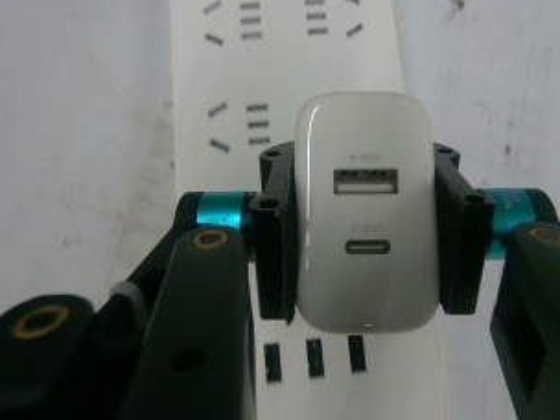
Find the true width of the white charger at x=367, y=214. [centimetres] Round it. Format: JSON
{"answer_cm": 3}
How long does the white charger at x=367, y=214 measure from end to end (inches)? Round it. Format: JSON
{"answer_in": 2}
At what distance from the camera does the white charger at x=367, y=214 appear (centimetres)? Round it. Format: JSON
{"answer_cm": 10}
